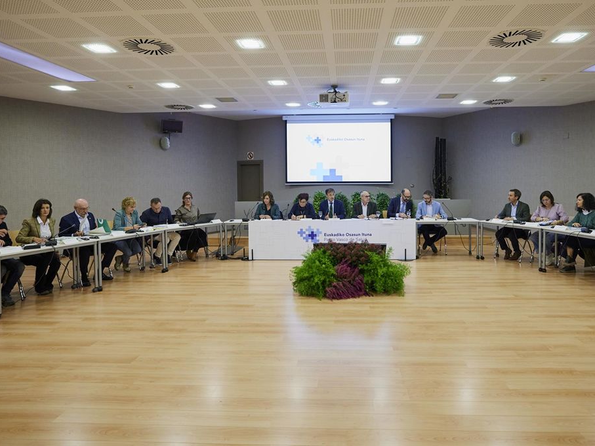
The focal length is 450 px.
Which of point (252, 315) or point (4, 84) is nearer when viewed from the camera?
point (252, 315)

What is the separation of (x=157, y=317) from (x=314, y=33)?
11.5 feet

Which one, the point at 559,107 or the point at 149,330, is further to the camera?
the point at 559,107

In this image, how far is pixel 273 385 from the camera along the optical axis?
2841mm

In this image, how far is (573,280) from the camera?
239 inches

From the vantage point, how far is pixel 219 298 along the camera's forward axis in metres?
5.38

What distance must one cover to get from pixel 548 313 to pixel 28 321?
17.0 feet

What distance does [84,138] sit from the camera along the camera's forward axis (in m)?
9.68

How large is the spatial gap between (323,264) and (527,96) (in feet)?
19.1

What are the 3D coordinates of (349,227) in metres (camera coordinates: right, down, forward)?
(0.92, 0.08, 7.88)

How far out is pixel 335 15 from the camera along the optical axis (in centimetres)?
452

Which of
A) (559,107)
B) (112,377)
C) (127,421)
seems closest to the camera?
(127,421)

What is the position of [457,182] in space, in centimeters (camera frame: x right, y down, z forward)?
(469, -120, 1288)

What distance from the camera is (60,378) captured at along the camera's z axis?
3061 millimetres

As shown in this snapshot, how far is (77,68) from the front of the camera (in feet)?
20.8

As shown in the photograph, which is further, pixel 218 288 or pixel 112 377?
pixel 218 288

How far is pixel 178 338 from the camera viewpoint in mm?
3878

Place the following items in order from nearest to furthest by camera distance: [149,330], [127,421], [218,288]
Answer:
[127,421], [149,330], [218,288]

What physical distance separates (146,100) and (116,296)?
4499 mm

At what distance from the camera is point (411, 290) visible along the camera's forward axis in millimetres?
5567

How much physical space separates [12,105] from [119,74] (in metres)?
3.11

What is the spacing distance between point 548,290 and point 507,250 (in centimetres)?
279

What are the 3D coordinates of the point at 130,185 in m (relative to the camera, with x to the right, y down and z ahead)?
(-3.94, -0.89, 10.75)
